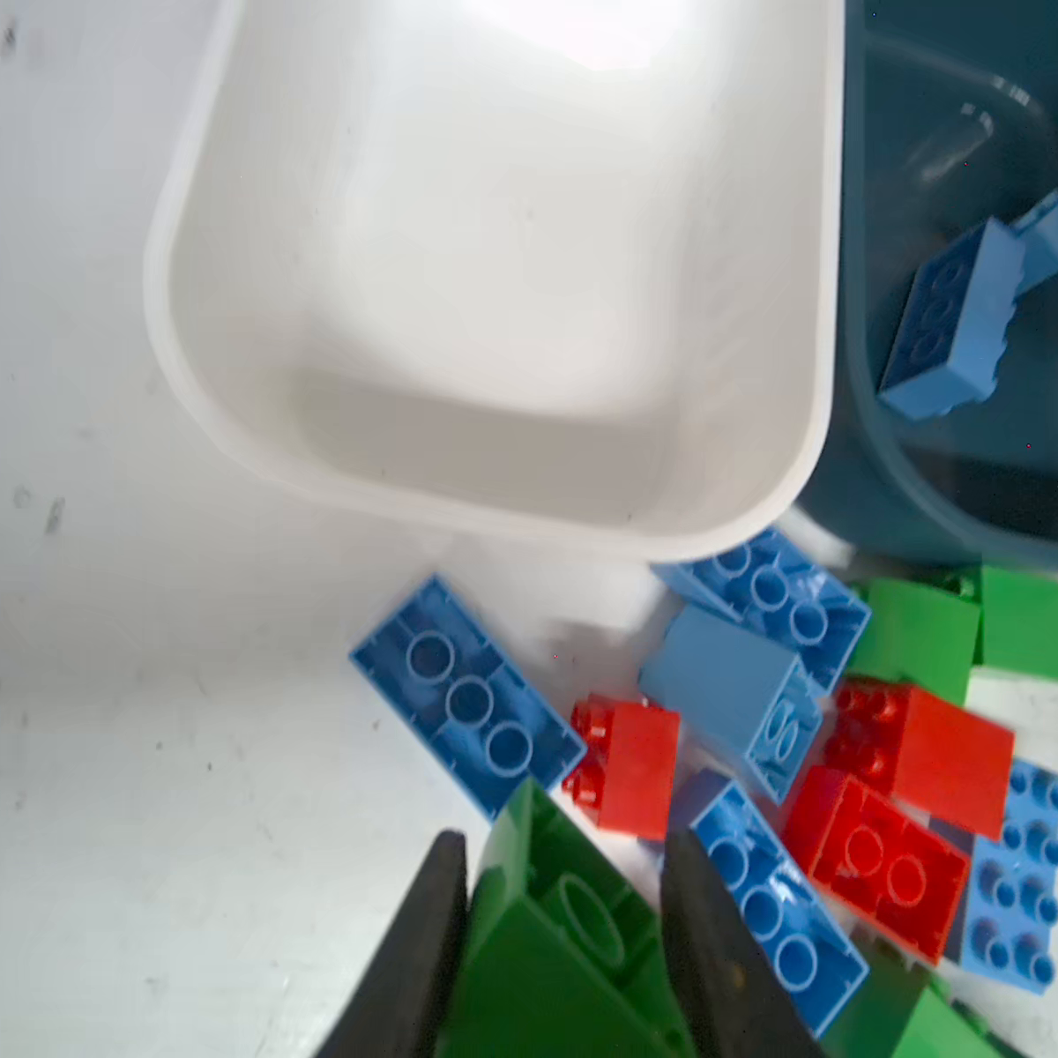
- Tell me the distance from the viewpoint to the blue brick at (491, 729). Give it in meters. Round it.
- 0.17 m
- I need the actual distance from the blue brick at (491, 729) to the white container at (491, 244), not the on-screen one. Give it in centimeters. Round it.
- 15 cm
